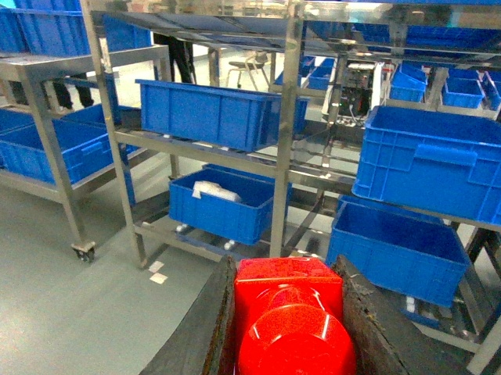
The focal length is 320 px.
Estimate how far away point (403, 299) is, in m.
1.068
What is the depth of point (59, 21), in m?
1.255
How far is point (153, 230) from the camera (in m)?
1.306
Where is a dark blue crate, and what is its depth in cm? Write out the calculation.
Location: (220, 113)
Endpoints: (203, 140), (209, 87)
Size in pixels = sqrt((209 - 203)**2 + (140 - 87)**2) = 53 px
Actual size ~ 17.2 cm
Distance = focal length * actual size / size in pixels = 320 * 17.2 / 53 = 103.8 cm
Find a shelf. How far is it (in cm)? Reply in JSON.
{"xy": [283, 126], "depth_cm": 84.4}
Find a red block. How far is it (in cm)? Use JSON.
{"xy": [289, 316], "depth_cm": 7.1}
